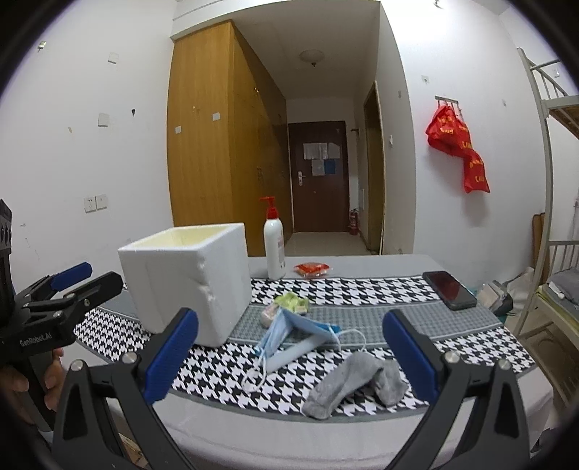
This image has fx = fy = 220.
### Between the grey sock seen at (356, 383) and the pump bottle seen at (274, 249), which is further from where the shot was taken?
The pump bottle

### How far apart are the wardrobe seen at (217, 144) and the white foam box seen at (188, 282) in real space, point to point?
145.7cm

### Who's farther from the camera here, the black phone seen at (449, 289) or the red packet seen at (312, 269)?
The red packet

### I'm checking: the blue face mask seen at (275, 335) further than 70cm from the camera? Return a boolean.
False

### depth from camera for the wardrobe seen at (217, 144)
143.2cm

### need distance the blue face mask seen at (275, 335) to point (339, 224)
381.1cm

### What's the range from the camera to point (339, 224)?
395.6cm

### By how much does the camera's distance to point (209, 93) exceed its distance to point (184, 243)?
89.0cm

